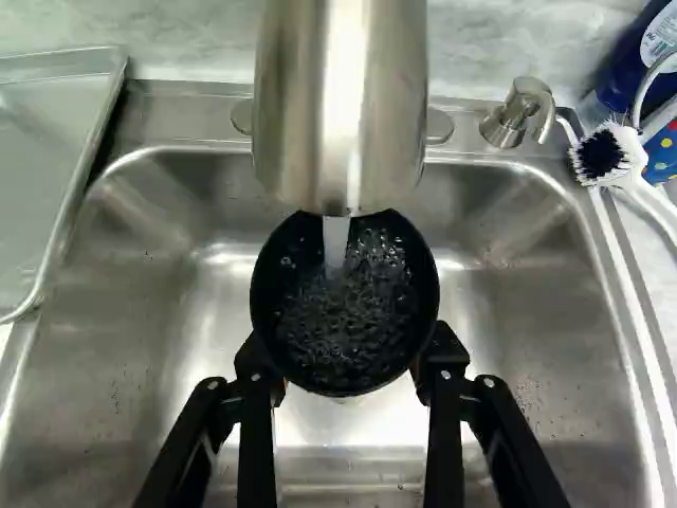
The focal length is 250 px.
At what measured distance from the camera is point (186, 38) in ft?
0.931

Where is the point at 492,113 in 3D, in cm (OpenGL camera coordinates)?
(17.4, 18.3, -30.6)

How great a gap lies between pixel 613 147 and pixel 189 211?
512 mm

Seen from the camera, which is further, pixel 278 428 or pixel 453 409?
pixel 278 428

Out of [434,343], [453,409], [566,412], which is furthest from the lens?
[566,412]

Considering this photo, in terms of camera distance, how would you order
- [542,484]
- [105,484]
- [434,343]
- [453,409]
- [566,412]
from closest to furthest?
1. [542,484]
2. [453,409]
3. [434,343]
4. [105,484]
5. [566,412]

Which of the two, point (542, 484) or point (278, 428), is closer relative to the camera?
point (542, 484)

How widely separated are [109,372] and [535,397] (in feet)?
1.639

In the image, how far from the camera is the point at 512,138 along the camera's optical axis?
0.974 feet

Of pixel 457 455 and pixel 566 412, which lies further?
pixel 566 412

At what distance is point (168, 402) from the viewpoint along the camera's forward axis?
13.64 inches

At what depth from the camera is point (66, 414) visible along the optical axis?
0.721ft

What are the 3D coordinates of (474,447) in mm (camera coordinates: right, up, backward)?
(177, -260, -358)

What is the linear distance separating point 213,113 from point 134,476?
0.430m

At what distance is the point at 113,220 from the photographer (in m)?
0.265

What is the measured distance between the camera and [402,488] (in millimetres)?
322

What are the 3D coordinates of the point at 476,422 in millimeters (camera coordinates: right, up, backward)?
(58, -72, -114)

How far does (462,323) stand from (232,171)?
0.405 metres

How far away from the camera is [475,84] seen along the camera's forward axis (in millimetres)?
332

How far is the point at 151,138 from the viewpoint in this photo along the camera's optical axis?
0.281m

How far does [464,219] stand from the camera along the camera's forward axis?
1.250 ft

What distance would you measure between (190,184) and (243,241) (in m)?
0.126

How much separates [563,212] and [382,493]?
1.340ft
